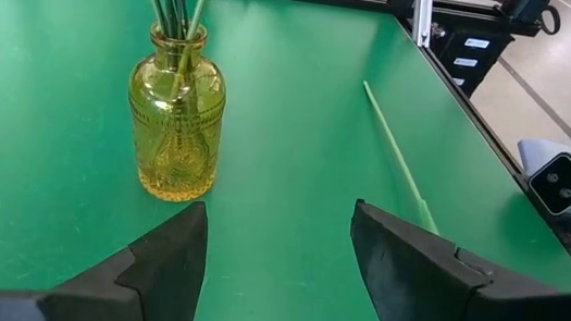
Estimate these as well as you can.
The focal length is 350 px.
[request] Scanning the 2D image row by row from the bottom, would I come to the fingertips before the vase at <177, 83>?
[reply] yes
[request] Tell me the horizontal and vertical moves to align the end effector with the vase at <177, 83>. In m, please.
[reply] left by 0.054 m and up by 0.024 m
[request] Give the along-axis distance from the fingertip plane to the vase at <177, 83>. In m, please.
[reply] about 0.119 m
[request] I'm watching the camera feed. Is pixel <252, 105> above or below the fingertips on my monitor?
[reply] above
